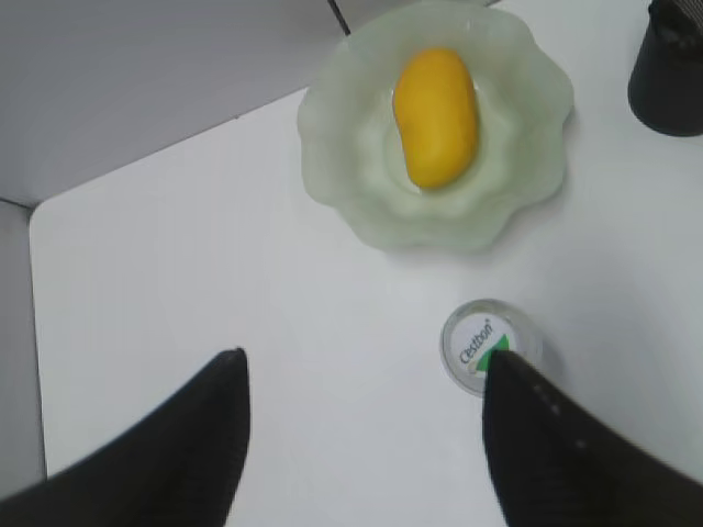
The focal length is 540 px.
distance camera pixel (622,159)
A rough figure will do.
about 42 cm
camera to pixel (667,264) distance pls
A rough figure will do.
about 39 cm
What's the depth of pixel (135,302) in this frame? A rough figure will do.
about 52 cm
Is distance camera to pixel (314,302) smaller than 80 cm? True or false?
true
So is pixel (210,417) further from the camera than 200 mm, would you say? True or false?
false
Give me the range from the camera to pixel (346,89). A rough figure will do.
about 46 cm
